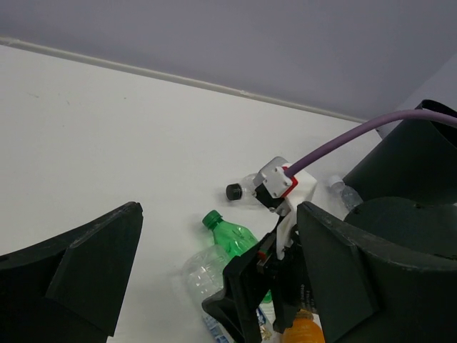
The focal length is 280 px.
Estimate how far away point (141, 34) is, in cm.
62.2
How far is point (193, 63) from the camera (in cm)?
70.3
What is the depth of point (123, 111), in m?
0.559
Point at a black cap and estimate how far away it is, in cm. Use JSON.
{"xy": [233, 191], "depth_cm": 49.4}
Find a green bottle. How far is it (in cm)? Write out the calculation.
Location: (233, 237)
Edge pixels: (216, 243), (236, 224)
Apparent size = √((236 − 216)² + (243 − 224)²) = 28 px
True size ≈ 4.2 cm
Distance = focal length × true size / apparent size = 280 × 4.2 / 28 = 42.0 cm
